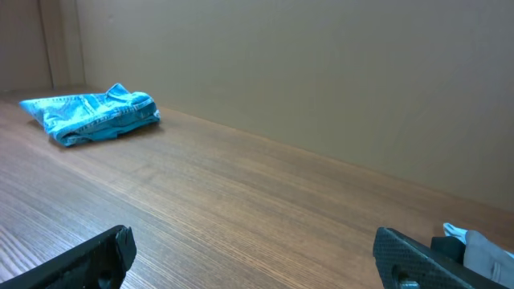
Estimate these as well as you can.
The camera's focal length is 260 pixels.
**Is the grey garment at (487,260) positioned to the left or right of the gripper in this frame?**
The grey garment? right.

